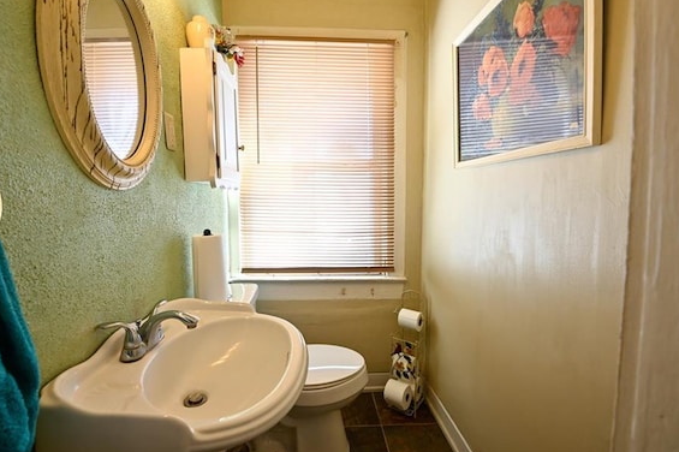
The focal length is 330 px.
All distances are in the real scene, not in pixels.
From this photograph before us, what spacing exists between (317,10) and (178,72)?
110cm

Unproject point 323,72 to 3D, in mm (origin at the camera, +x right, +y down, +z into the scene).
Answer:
(-98, -932, 2023)

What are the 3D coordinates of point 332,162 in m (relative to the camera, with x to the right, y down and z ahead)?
(-0.05, -0.39, 2.06)

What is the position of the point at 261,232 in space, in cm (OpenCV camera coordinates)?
(-49, 4, 207)

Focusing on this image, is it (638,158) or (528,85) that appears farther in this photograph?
(528,85)

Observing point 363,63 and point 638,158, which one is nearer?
point 638,158

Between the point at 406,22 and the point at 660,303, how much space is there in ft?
6.99

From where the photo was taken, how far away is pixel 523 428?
115 cm

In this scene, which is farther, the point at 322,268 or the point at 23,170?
the point at 322,268

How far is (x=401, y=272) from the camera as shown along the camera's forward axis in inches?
83.3

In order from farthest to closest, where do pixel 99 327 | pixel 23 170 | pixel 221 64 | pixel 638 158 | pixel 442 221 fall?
pixel 442 221 → pixel 221 64 → pixel 99 327 → pixel 23 170 → pixel 638 158

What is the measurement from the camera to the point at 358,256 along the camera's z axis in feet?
6.95

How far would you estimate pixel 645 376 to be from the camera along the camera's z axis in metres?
0.32

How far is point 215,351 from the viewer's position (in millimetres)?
993

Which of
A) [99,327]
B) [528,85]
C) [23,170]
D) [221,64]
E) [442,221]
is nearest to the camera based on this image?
[23,170]

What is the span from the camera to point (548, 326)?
1033mm

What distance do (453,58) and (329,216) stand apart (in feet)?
3.50

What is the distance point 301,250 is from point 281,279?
0.21 meters

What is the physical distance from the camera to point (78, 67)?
67 cm

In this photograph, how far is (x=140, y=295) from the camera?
3.11ft

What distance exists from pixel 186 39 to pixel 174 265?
0.91 meters

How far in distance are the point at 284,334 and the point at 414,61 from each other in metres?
1.79

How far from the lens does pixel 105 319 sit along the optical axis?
788mm
